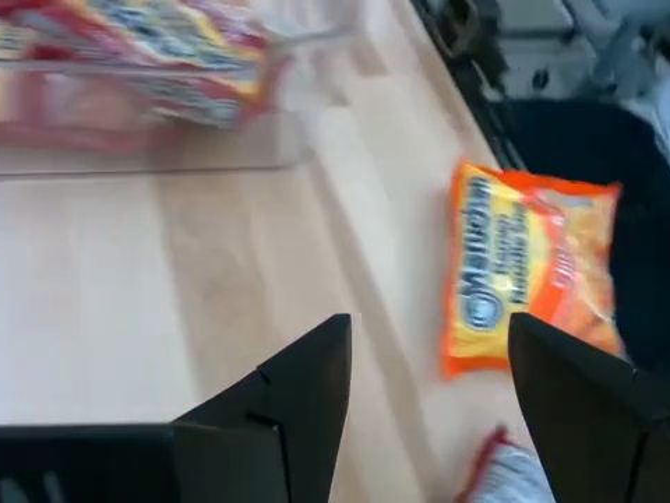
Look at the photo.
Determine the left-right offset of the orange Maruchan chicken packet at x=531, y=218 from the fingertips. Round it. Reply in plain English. The left-right offset of the orange Maruchan chicken packet at x=531, y=218 with respect to the end effector is 8 cm to the right.
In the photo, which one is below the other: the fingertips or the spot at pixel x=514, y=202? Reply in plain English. The fingertips appear below the spot at pixel x=514, y=202 in the photo.
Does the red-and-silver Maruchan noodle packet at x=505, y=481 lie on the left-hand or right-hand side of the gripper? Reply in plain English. For alignment with the red-and-silver Maruchan noodle packet at x=505, y=481, the direction of travel is right.
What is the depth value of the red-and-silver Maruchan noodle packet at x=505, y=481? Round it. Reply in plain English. The red-and-silver Maruchan noodle packet at x=505, y=481 appears at a camera distance of 22 cm.
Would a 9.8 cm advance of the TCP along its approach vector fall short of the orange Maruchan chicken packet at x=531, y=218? yes
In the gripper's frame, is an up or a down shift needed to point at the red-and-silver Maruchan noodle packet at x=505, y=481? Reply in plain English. In the end effector's frame, the vertical direction toward the red-and-silver Maruchan noodle packet at x=505, y=481 is down.
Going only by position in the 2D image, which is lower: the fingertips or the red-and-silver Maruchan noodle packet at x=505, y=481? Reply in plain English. In the 2D image, the red-and-silver Maruchan noodle packet at x=505, y=481 appears lower than the fingertips.
